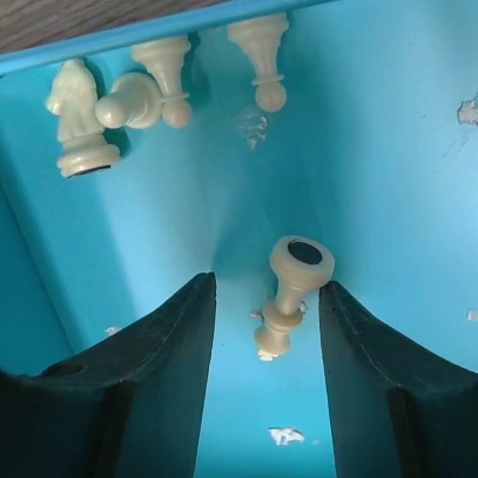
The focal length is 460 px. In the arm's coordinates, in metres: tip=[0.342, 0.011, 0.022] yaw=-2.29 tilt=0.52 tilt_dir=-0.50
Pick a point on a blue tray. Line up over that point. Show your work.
Blue tray: at (460, 186)
Where the gripper would land: (268, 279)
Offset right in the picture ≈ 0.057 m
Offset up in the picture ≈ 0.035 m
Picture right, in the arm's axes = (cos(yaw), sin(yaw)) = (cos(-2.29), sin(-2.29)) = (-0.659, -0.752)
Picture up, in the arm's axes = (-sin(yaw), cos(yaw)) = (0.752, -0.659)
Move = offset right × picture right + offset up × picture up = 0.057 × (-0.659, -0.752) + 0.035 × (0.752, -0.659) = (-0.011, -0.066) m
Target = tip + move = (0.342, 0.011) + (-0.011, -0.066) = (0.331, -0.055) m
Distance to move = √((-0.011)² + (-0.066)²) = 0.067 m
Lined up before moving (within 0.02 m)? 0.067 ≥ 0.02, so no
